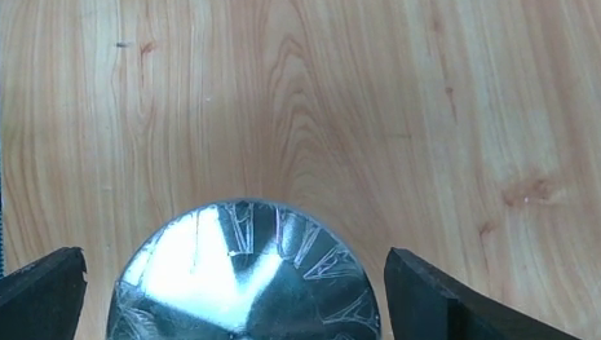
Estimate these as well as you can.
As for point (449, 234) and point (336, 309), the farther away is point (449, 234).
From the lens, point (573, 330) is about 29 cm away.
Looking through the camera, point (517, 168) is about 30 cm away.
